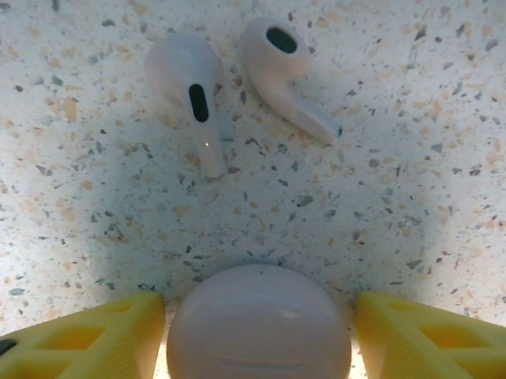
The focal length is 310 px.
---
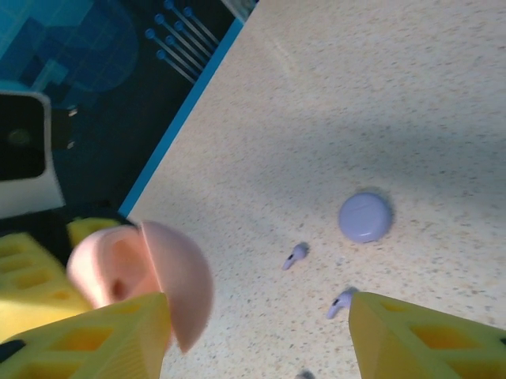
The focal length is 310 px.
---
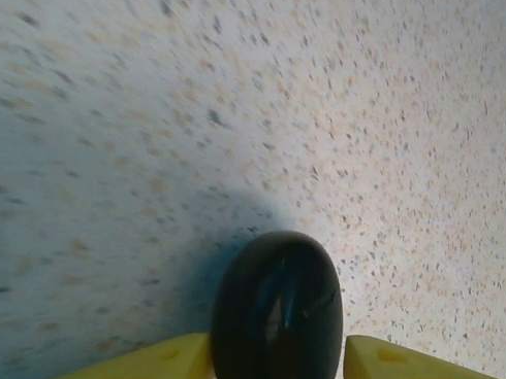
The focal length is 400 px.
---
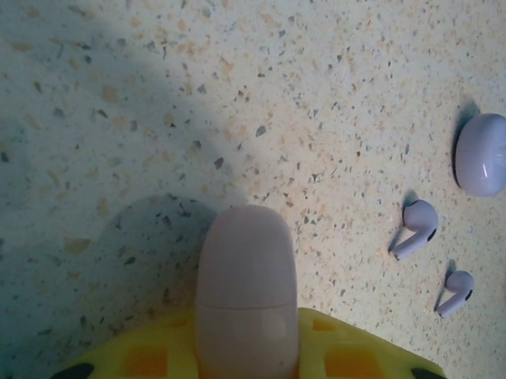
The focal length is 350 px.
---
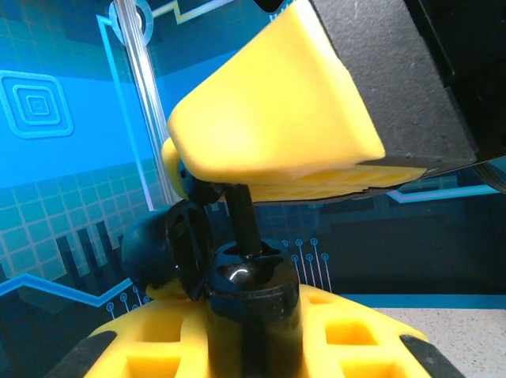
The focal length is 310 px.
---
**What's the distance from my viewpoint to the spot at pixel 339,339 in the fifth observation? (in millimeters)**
Estimated at 67 millimeters.

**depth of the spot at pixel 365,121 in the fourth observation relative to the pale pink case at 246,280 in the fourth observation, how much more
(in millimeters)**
The spot at pixel 365,121 in the fourth observation is farther by 83 millimeters.

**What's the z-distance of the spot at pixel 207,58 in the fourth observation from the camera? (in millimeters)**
Estimated at 97 millimeters.

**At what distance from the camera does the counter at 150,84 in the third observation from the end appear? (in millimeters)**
106 millimeters from the camera.

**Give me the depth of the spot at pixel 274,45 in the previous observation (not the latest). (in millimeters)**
The depth is 113 millimeters.

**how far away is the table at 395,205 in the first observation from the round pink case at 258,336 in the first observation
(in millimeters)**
I get 49 millimeters.

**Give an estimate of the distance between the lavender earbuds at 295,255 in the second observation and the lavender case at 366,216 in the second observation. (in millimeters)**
Somewhere around 85 millimeters.

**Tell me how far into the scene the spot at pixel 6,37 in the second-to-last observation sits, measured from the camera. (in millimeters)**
Around 67 millimeters.

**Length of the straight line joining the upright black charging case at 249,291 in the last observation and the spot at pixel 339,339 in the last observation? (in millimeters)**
Somewhere around 26 millimeters.

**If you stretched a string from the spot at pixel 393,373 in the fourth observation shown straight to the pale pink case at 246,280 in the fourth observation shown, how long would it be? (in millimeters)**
It comes to 30 millimeters.

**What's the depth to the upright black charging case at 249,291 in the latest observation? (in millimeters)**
Looks like 58 millimeters.

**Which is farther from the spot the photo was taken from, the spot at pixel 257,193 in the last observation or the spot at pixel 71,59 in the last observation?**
The more distant is the spot at pixel 71,59 in the last observation.

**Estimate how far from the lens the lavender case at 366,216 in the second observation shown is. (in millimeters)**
285 millimeters from the camera.

